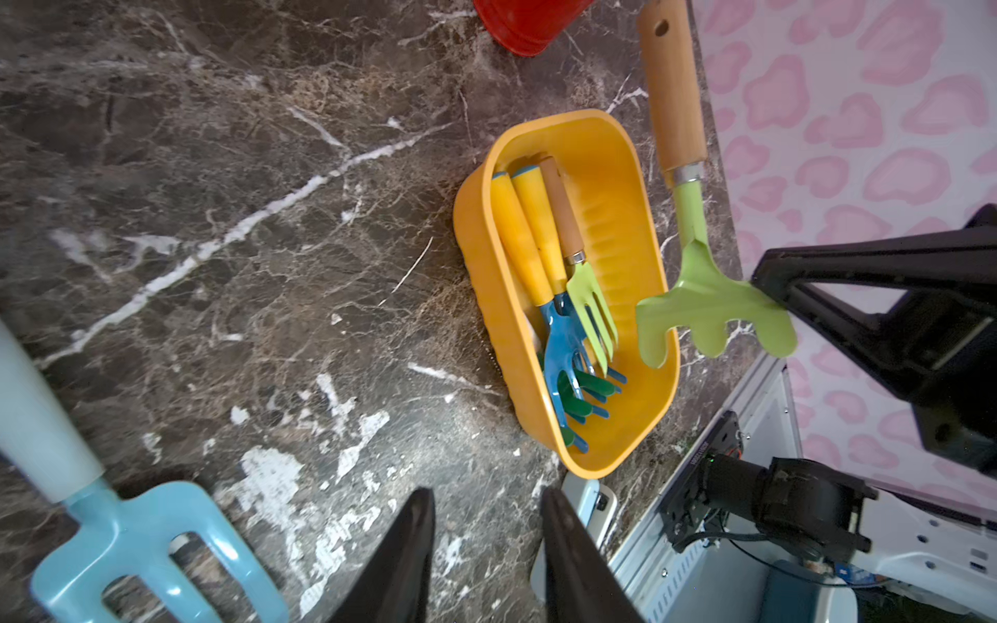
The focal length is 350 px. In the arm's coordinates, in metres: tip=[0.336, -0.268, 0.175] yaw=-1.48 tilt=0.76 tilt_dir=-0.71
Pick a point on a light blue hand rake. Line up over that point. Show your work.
Light blue hand rake: at (119, 543)
Going straight down, the gripper lands at: (348, 401)
Error right in the picture ≈ -0.104 m
Error up in the picture ≈ -0.049 m
Picture right, in the arm's axes = (cos(yaw), sin(yaw)) = (cos(-1.48), sin(-1.48)) = (0.091, -0.996)
Picture up, in the arm's axes = (-sin(yaw), cos(yaw)) = (0.996, 0.091)
Move = error right · picture right + error up · picture up = -0.104 · (0.091, -0.996) + (-0.049) · (0.996, 0.091) = (-0.058, 0.099) m
New position = tip + move = (0.336, -0.268) + (-0.058, 0.099) = (0.278, -0.169) m
Distance to move = √((-0.058)² + 0.099²) = 0.115 m
Lined up before moving (within 0.02 m)? 0.115 ≥ 0.02, so no
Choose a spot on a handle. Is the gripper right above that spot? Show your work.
Handle: at (507, 211)
Going straight down, the gripper lands at: (348, 401)
Error right in the picture ≈ 0.104 m
Error up in the picture ≈ 0.126 m
Picture right, in the arm's axes = (cos(yaw), sin(yaw)) = (cos(-1.48), sin(-1.48)) = (0.091, -0.996)
Picture up, in the arm's axes = (-sin(yaw), cos(yaw)) = (0.996, 0.091)
Move = error right · picture right + error up · picture up = 0.104 · (0.091, -0.996) + 0.126 · (0.996, 0.091) = (0.135, -0.092) m
New position = tip + move = (0.336, -0.268) + (0.135, -0.092) = (0.471, -0.360) m
Distance to move = √(0.135² + (-0.092)²) = 0.163 m
Lined up (within 0.02 m)? 0.163 ≥ 0.02, so no
